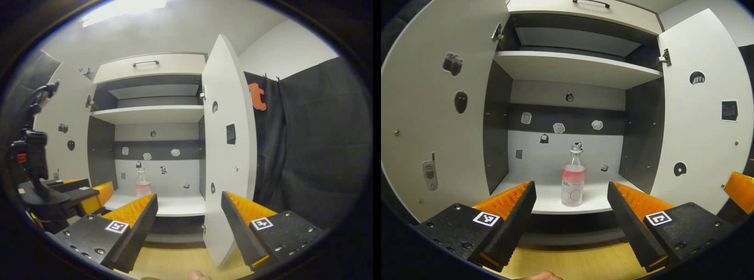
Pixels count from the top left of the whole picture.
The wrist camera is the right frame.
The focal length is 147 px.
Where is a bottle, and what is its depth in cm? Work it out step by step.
Pixel: (573, 176)
Edge pixels: (561, 173), (585, 175)
Apparent size = sqrt((585 - 561)^2 + (175 - 173)^2) = 24 px
Real size: about 5.7 cm
Distance = focal length * real size / apparent size = 147 * 5.7 / 24 = 34.9 cm
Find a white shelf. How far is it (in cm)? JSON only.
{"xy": [573, 69], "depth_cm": 41.6}
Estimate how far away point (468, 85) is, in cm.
20.7
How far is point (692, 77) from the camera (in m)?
0.245
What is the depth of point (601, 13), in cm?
33.1
